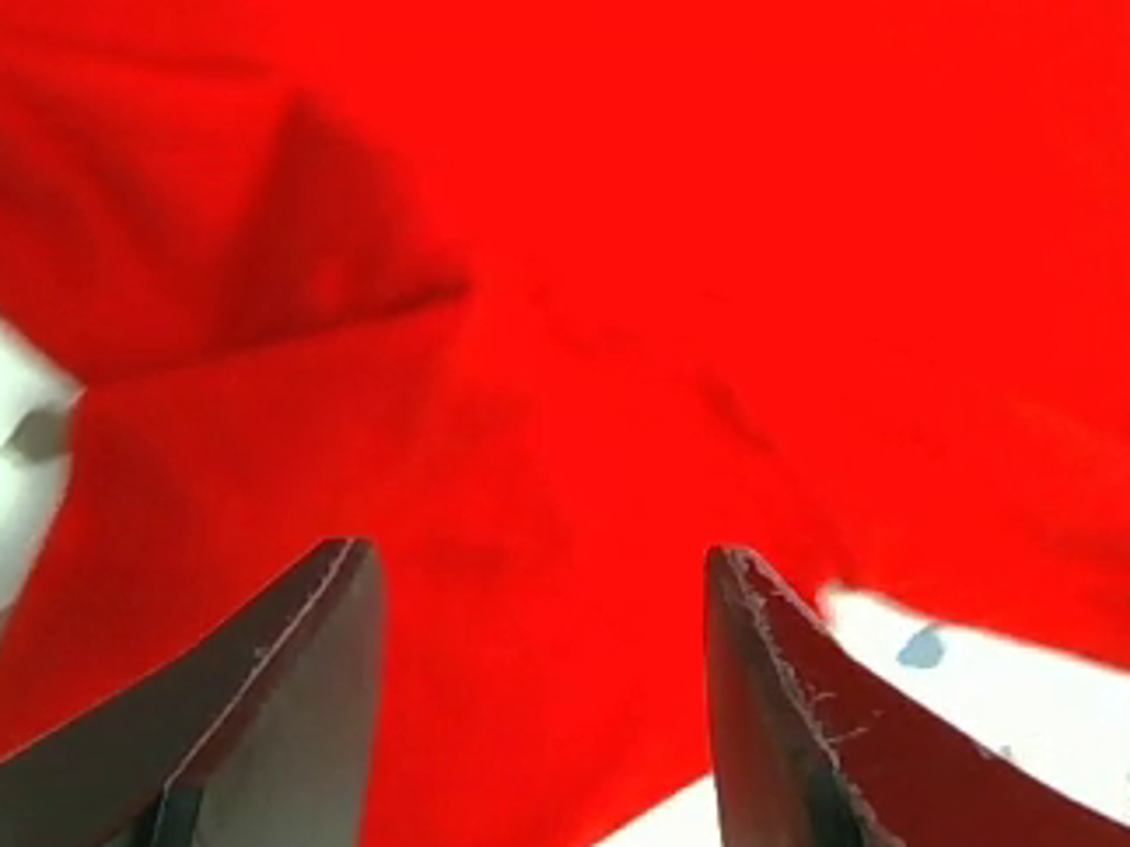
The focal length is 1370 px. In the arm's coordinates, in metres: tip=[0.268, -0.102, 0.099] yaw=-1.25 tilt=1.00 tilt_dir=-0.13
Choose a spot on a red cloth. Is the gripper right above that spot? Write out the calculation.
Red cloth: at (603, 40)
Where the gripper would land: (265, 512)
Offset right in the image ≈ 0.073 m
Offset up in the image ≈ 0.087 m
Image right, in the arm's axes = (cos(yaw), sin(yaw)) = (cos(-1.25), sin(-1.25)) = (0.315, -0.949)
Image up, in the arm's axes = (-sin(yaw), cos(yaw)) = (0.949, 0.315)
Move = offset right × image right + offset up × image up = 0.073 × (0.315, -0.949) + 0.087 × (0.949, 0.315) = (0.106, -0.042) m
Target = tip + move = (0.268, -0.102) + (0.106, -0.042) = (0.374, -0.144) m
Distance to move = √(0.106² + (-0.042)²) = 0.114 m
Lined up (within 0.02 m)? 0.114 ≥ 0.02, so no
